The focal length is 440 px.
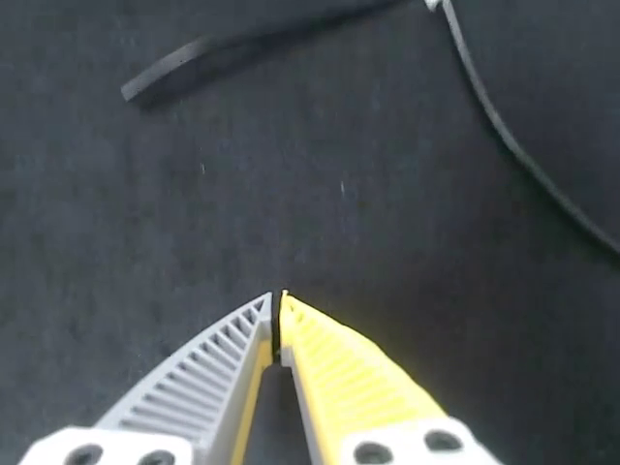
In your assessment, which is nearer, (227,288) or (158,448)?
(158,448)

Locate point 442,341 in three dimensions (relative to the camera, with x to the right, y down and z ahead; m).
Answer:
(0.043, 0.035, 0.134)

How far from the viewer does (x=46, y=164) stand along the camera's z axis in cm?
14.5

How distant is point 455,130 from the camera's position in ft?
0.470

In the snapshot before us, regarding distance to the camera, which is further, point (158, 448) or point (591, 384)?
point (591, 384)

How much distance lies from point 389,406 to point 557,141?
0.350 feet

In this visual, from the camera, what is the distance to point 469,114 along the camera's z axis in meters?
0.144

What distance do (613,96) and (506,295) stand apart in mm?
76

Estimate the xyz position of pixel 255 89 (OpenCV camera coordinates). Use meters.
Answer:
(-0.015, -0.046, 0.147)

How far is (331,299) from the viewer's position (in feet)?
0.447

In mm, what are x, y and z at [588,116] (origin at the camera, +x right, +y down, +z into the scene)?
(94, -36, 143)

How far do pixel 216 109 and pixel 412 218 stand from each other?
7.3 cm

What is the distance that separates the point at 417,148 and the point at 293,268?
56 millimetres

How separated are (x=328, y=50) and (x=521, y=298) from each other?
0.100 meters

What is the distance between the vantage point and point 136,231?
0.461 feet

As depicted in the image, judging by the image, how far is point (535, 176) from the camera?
141 mm

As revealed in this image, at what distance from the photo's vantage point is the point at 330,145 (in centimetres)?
14.3

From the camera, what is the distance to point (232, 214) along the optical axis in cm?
14.1

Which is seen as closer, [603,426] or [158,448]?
[158,448]

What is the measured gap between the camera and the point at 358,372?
95 millimetres

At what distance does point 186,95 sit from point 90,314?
0.076 m
